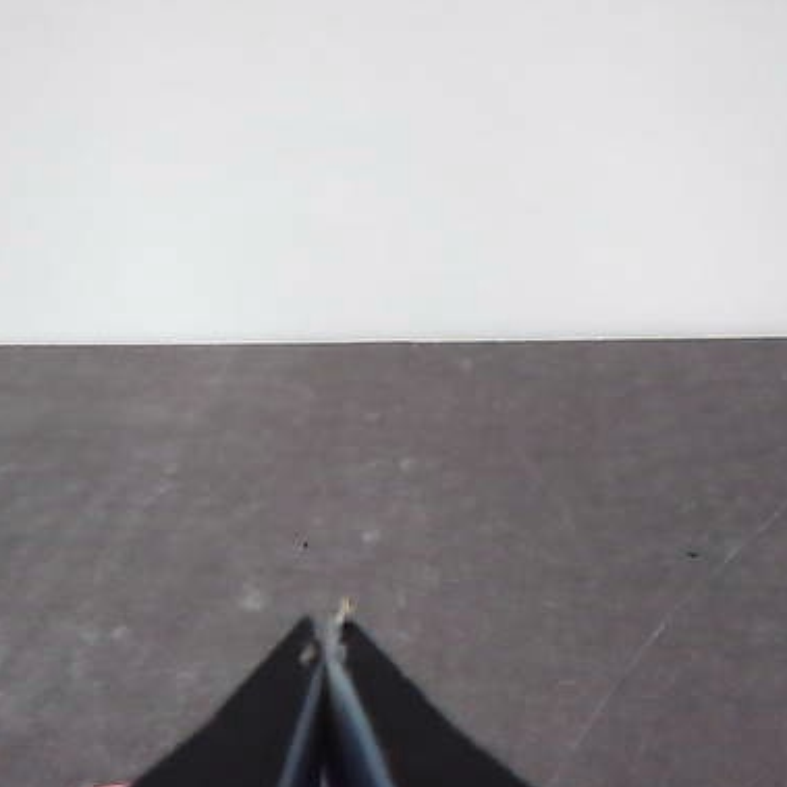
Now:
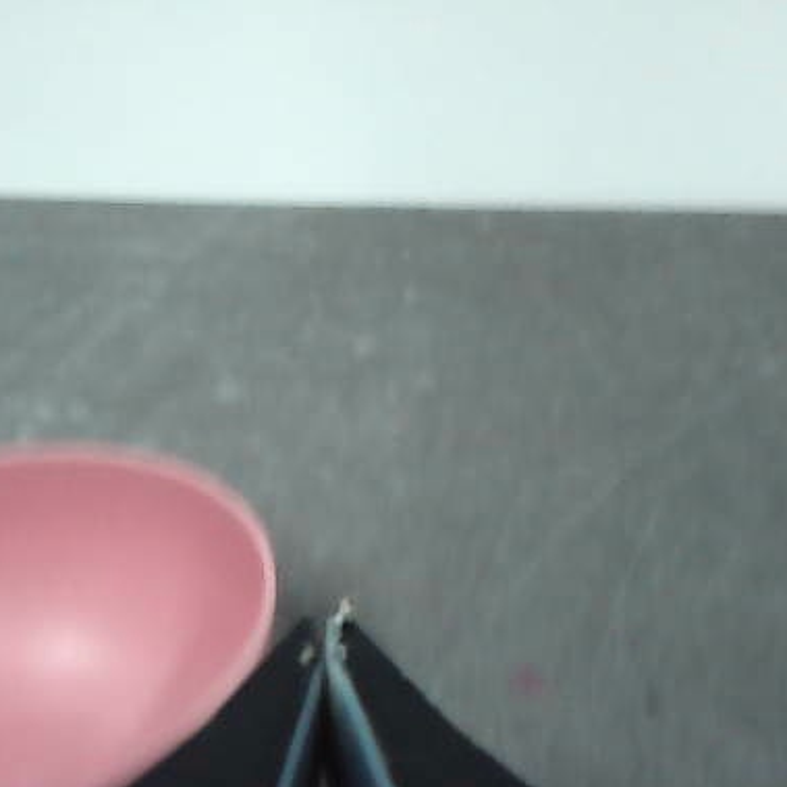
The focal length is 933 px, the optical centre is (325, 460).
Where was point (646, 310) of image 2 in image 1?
[621, 474]
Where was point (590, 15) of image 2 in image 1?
[553, 171]
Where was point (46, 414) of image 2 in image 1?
[93, 636]
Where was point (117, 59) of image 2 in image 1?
[110, 220]
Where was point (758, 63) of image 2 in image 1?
[710, 207]
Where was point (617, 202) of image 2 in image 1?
[586, 328]
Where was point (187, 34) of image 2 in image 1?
[177, 197]
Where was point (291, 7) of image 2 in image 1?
[274, 171]
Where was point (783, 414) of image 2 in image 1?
[749, 604]
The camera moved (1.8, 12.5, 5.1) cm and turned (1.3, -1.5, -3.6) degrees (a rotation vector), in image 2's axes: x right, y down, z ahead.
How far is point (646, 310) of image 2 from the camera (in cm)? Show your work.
Match in image 1: (621, 474)
Lens distortion: small
With the camera's turn undone = (621, 474) rotated by (-1.3, 1.5, 3.6) degrees = (646, 515)
Parallax in y = 515 - 310 = 205 px
Pixels from centre = 515 - 460 = 55 px
Depth = (focal length * move down - pixels from centre * move ahead) / parallax = (933 * 12.5 - 55 * 5.1) / 205 = (11662.5 - 280.5) / 205 = 11382 / 205 = 55.5 cm
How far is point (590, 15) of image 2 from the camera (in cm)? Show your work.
Match in image 1: (553, 171)
Lens distortion: small
With the camera's turn undone = (553, 171) rotated by (-1.3, 1.5, 3.6) degrees = (595, 208)
Parallax in y = 208 - 15 = 193 px
Pixels from centre = 208 - 460 = -252 px
Depth = (focal length * move down - pixels from centre * move ahead) / parallax = (933 * 12.5 - (-252) * 5.1) / 193 = (11662.5 - (-1285.2)) / 193 = 12947.7 / 193 = 67.1 cm
